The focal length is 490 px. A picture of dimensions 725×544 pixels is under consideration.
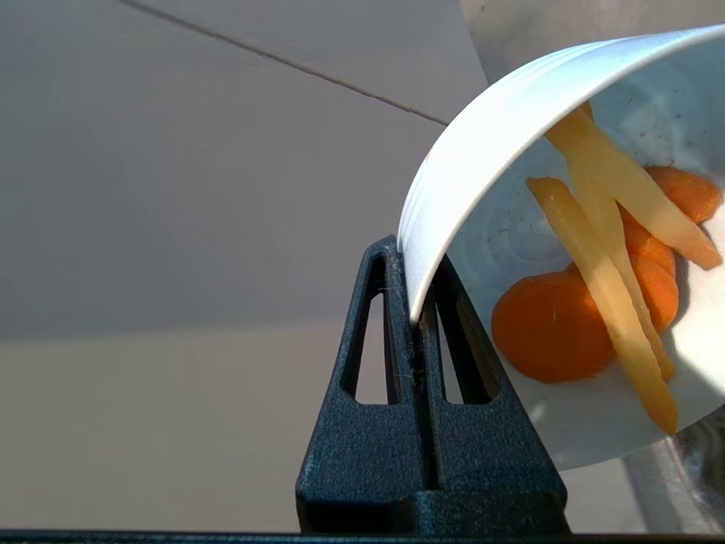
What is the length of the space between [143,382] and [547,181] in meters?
0.18

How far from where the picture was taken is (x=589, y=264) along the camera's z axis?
155mm

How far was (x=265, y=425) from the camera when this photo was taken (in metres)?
0.23

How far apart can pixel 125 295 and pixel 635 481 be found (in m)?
0.45

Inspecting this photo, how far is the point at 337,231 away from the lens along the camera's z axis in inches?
12.52

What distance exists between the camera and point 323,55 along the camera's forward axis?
391mm

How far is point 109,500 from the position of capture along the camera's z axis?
182mm

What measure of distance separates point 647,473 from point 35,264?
497mm

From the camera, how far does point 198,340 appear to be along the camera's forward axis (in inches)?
9.05

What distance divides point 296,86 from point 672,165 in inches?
10.39

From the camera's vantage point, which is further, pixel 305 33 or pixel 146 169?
pixel 305 33

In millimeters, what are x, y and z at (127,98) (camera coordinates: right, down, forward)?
(-126, -93, 262)

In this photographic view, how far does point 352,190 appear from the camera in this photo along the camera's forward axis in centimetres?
34.4

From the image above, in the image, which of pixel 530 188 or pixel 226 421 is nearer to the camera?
pixel 530 188

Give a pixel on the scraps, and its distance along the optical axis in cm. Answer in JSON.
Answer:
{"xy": [606, 287], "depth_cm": 15.4}

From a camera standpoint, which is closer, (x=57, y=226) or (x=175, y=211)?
(x=57, y=226)

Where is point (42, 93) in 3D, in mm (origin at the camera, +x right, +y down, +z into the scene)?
(-153, -85, 234)

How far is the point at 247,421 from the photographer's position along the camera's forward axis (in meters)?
0.23
